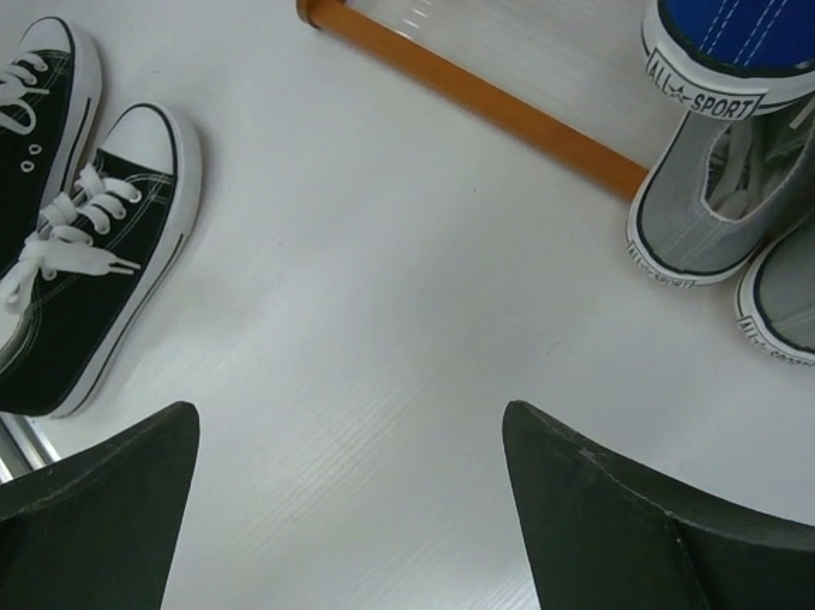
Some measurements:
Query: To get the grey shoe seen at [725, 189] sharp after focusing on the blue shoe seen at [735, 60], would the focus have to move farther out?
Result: Yes.
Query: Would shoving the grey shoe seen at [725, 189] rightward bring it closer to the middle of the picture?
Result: No.
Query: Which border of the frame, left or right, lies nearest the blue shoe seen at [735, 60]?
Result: Right.
